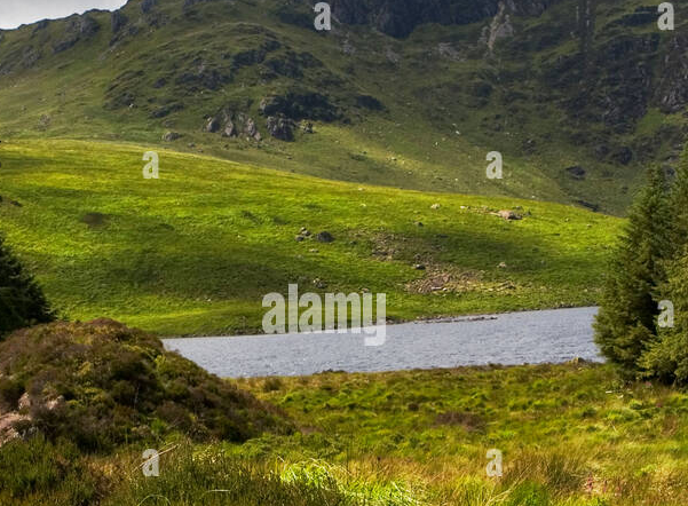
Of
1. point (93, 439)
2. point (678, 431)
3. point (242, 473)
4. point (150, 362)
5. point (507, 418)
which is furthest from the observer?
point (507, 418)

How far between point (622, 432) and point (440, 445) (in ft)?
22.2

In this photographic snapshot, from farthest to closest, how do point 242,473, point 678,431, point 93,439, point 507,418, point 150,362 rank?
point 507,418
point 678,431
point 150,362
point 93,439
point 242,473

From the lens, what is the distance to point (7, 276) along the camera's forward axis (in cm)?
2871

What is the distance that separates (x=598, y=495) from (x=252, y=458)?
4623 millimetres

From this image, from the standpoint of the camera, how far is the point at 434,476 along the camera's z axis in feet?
35.7

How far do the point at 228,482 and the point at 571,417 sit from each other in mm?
26466

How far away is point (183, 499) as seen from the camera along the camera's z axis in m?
6.44

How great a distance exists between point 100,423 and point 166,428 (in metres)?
1.31

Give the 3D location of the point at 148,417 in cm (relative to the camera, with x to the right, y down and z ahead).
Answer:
(-400, 336, 1504)

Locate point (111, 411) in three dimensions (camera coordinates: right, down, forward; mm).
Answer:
(-4566, 3120, 14473)

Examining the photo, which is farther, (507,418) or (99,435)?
(507,418)

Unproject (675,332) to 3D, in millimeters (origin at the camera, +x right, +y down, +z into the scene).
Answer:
(15845, 3923, 36552)

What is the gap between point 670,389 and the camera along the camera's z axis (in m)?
37.4

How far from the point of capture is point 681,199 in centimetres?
4265

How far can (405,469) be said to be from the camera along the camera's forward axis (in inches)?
451

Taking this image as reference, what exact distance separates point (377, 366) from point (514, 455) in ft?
155

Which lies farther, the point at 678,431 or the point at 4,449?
the point at 678,431

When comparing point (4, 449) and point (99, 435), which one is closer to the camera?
point (4, 449)

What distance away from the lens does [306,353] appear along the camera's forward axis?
76.2 metres

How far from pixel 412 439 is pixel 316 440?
8.78 metres

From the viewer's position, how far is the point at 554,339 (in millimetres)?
76761

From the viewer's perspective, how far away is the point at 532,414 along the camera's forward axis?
32712mm
